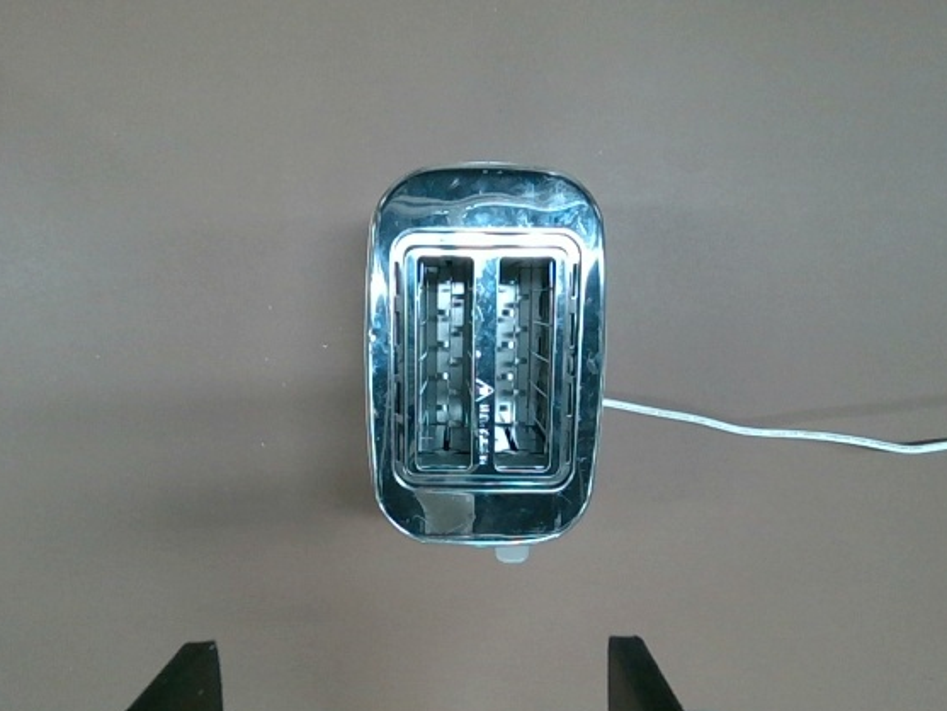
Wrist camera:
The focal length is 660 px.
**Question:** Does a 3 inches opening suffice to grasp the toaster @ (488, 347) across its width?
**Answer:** no

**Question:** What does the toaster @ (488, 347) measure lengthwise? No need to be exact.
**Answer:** around 10 inches

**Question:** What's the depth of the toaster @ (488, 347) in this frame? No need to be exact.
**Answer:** The toaster @ (488, 347) sits about 17 inches away.

